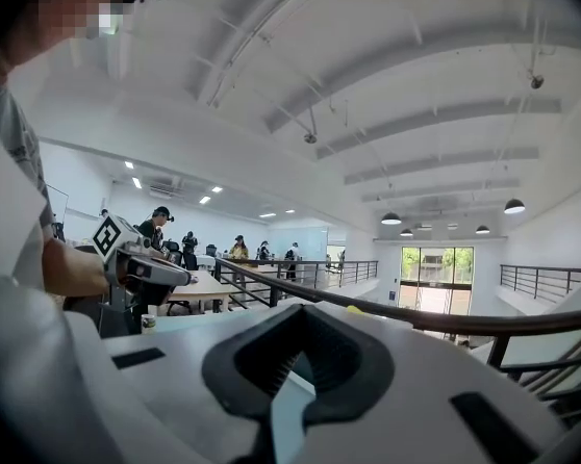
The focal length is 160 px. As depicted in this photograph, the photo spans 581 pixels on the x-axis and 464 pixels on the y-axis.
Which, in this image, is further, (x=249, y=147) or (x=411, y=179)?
(x=411, y=179)

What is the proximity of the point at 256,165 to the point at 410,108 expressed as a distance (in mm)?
3030

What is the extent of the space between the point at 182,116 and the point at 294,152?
7.388 feet

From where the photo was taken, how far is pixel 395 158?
3.312 metres

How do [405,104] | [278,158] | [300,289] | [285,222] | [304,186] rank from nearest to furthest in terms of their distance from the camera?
[300,289], [405,104], [278,158], [304,186], [285,222]

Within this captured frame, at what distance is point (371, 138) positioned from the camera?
8.947 ft

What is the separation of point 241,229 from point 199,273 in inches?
209.94

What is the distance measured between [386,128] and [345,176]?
89.41 inches

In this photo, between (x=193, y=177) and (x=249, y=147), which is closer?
(x=193, y=177)

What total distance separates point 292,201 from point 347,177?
2.460 m

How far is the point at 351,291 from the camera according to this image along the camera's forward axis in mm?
4997

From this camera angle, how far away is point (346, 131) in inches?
111.37

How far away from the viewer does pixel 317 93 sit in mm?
1607

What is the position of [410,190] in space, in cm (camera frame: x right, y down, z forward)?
(404.0, -137.7, 433.4)

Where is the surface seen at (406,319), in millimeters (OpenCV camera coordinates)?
(486, 384, 521)

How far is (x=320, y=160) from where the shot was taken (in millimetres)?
3792

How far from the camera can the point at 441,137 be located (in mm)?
2129

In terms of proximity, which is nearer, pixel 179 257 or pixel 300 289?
pixel 300 289

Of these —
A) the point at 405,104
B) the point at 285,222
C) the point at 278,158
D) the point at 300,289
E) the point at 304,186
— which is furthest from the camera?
the point at 285,222

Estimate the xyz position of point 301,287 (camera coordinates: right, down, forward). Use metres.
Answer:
(0.070, 0.376, 1.030)

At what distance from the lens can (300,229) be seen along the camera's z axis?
6476 millimetres

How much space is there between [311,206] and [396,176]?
2562 millimetres

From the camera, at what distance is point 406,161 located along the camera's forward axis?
3.304 m
